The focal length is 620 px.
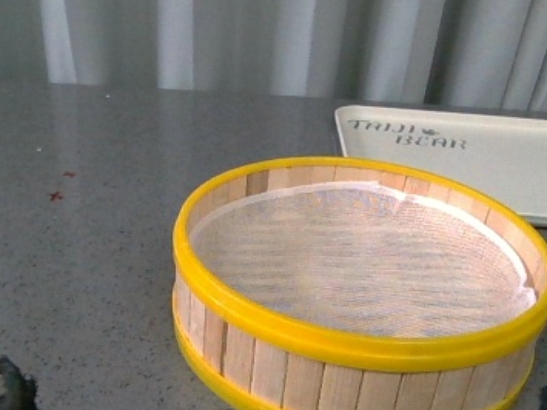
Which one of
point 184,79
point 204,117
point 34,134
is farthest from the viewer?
point 184,79

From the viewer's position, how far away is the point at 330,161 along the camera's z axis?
0.46m

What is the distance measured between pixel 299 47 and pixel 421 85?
0.545 feet

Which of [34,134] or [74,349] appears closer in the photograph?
[74,349]

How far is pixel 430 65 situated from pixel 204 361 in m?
0.64

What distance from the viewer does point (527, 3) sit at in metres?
0.77

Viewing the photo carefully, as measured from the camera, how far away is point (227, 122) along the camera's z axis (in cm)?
72.9

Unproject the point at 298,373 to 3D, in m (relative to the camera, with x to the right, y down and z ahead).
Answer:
(0.011, 0.078, 0.279)

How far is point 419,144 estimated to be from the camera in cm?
71.2

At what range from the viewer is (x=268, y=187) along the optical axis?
444mm

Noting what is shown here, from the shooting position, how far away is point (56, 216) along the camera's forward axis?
48.2 centimetres

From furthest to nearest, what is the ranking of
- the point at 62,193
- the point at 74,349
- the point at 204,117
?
1. the point at 204,117
2. the point at 62,193
3. the point at 74,349

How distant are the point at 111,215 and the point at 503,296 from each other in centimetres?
29.8

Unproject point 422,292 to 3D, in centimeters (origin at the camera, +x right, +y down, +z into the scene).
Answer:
(8.9, 5.3, 37.2)

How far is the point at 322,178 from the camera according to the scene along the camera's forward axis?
46.0 cm

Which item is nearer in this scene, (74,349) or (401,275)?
(74,349)

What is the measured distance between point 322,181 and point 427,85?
0.46 meters

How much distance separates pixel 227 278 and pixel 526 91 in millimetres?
617

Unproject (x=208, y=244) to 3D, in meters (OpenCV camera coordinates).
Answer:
(-0.040, 0.024, 0.377)

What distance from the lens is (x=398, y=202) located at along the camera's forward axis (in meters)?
0.46

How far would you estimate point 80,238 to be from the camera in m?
0.46

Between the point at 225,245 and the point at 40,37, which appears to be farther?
the point at 40,37

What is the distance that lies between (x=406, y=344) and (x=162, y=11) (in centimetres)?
62.1
